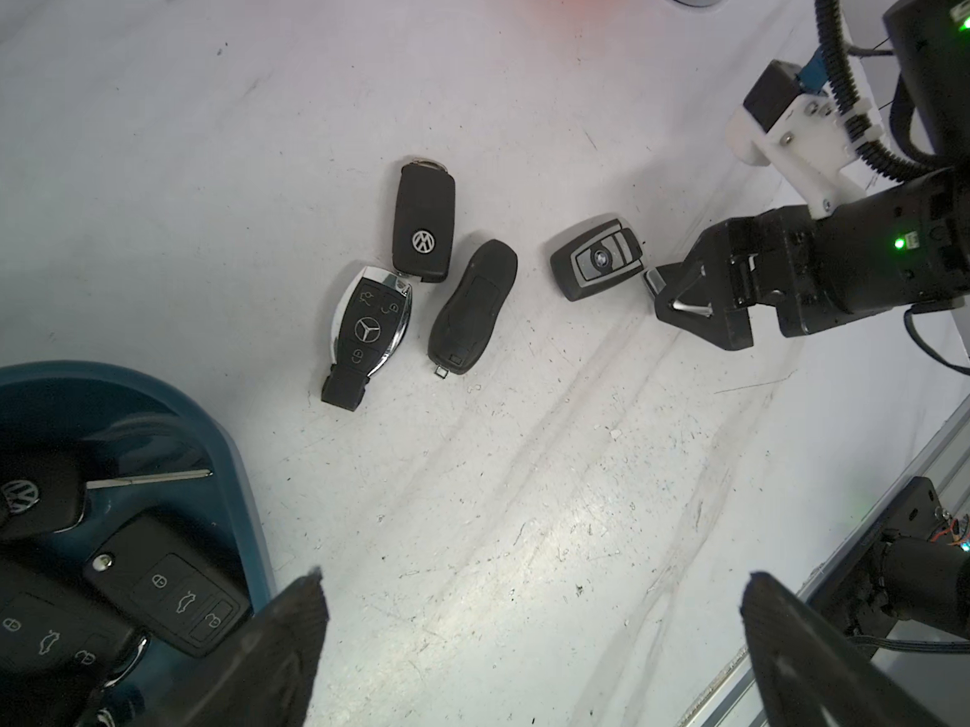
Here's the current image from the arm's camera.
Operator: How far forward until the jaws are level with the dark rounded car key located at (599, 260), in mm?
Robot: Approximately 211 millimeters
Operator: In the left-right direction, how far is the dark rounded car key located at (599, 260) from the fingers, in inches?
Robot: 1.9 inches to the right
